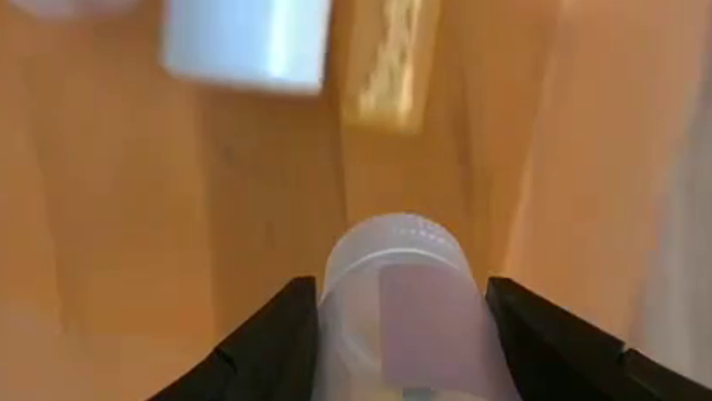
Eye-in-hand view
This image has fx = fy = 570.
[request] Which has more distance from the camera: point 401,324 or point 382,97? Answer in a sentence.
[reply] Checking point 382,97 against point 401,324, the farther from the camera turns out to be point 382,97.
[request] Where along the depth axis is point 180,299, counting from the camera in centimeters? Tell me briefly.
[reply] The z-distance from the camera to point 180,299 is 17.6 centimeters.
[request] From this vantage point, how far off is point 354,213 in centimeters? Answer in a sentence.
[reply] From the look of it, point 354,213 is 16.7 centimeters from the camera.
